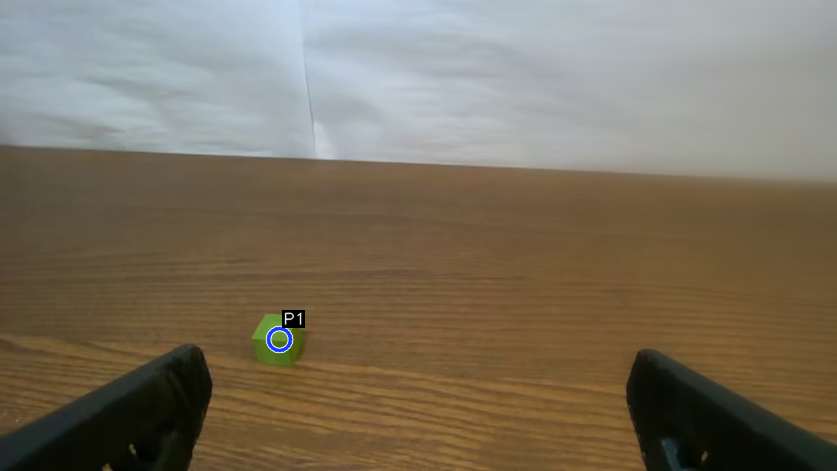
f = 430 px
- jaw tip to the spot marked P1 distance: 23.4 cm.
